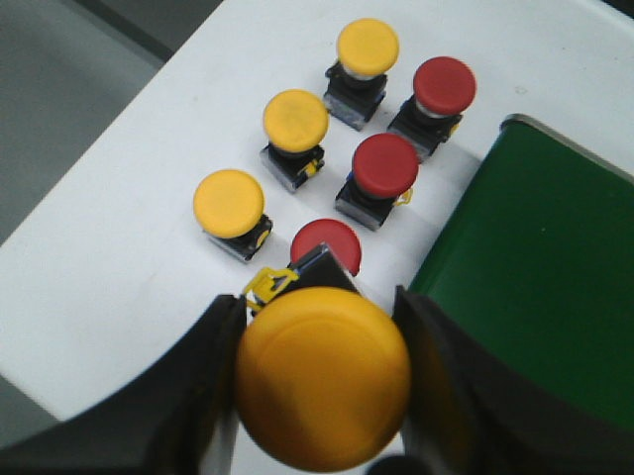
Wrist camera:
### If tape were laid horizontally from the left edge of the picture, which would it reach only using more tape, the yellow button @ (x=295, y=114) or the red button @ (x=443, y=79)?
The red button

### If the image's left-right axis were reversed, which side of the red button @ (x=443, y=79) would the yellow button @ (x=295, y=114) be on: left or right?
Right

